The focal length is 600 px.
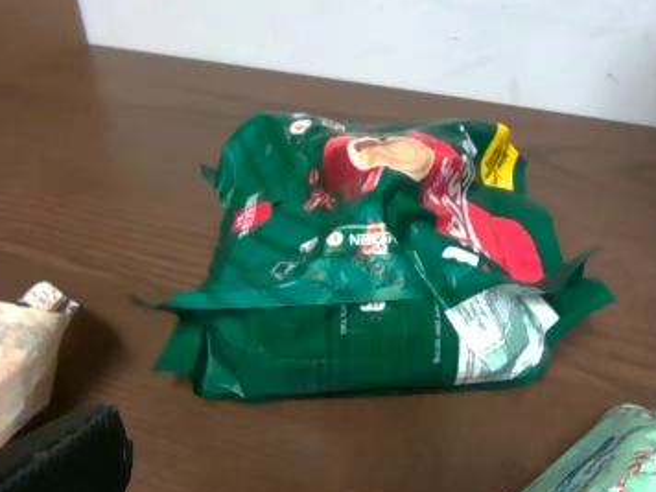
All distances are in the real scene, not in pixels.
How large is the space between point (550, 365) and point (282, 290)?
0.156 m

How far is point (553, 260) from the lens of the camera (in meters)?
0.345

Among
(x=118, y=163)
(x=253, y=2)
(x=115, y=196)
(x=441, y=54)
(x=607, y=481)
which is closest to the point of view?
(x=607, y=481)

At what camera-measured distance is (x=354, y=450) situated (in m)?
0.287

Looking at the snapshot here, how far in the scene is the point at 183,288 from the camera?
0.387 meters

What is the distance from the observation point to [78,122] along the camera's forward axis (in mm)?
584

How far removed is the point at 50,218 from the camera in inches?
17.95

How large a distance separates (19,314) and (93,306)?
0.375 feet

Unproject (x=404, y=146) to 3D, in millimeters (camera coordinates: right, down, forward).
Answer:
(44, -57, 337)

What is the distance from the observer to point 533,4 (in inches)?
21.19

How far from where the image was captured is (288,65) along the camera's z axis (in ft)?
2.213

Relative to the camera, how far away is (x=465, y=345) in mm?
284

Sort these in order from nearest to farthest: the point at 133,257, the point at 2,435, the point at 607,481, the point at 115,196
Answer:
1. the point at 607,481
2. the point at 2,435
3. the point at 133,257
4. the point at 115,196

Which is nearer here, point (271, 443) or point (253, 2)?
point (271, 443)

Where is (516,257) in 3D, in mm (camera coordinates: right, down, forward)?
(111, 7, 342)

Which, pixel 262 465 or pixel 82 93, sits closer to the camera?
pixel 262 465

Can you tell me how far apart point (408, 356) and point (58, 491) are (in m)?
0.214

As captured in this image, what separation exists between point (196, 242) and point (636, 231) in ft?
1.044

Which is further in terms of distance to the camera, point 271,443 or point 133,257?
point 133,257

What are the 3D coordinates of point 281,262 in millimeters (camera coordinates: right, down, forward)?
(-21, 8, 294)

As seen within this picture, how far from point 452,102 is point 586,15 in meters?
0.154

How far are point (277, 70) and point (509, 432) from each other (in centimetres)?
51.1

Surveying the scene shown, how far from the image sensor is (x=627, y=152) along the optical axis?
515 millimetres
